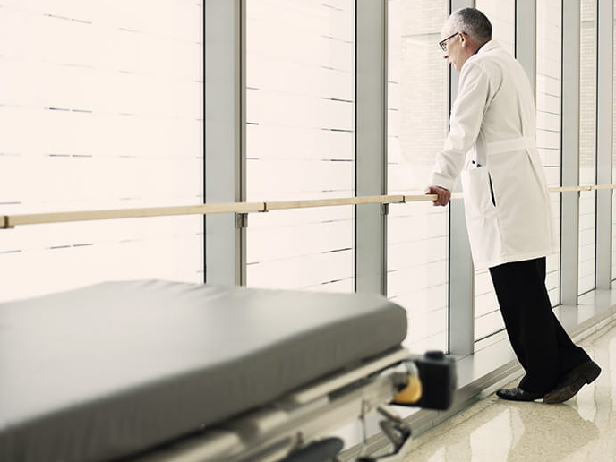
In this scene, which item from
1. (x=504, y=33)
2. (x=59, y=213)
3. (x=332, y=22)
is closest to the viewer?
(x=59, y=213)

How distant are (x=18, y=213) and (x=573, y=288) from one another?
15.9 ft

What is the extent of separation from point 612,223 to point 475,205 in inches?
179

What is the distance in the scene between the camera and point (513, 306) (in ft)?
12.6

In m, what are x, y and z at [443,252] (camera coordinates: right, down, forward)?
(0.67, 0.10, 4.57)

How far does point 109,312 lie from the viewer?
1556 millimetres

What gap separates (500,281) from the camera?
12.6 ft

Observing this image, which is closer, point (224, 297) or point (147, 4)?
point (224, 297)

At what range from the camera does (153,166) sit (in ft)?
9.05

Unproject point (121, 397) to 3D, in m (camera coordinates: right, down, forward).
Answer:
(-0.21, 0.19, 1.08)

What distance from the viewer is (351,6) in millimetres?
3699

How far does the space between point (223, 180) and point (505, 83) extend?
1.43 meters

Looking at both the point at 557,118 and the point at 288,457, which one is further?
the point at 557,118

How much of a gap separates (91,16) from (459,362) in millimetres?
2592

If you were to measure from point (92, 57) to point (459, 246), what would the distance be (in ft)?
8.13

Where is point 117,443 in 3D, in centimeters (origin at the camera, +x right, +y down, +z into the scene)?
(-22, 24, 107)

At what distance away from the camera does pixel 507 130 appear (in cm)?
377

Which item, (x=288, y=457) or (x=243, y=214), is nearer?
(x=288, y=457)

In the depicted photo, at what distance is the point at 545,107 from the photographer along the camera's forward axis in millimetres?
6181

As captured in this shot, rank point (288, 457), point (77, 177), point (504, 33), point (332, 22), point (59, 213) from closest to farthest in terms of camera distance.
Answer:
point (288, 457) < point (59, 213) < point (77, 177) < point (332, 22) < point (504, 33)

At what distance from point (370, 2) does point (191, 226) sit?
1342 millimetres

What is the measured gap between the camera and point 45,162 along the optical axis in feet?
7.83

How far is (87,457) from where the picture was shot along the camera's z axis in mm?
1031
